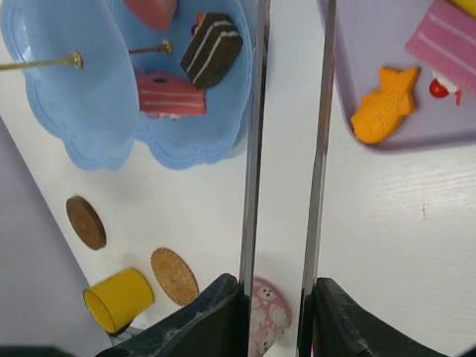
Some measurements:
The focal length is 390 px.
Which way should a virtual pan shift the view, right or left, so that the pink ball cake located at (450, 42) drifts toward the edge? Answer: left
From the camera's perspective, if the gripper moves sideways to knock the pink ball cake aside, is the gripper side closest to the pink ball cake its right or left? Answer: right
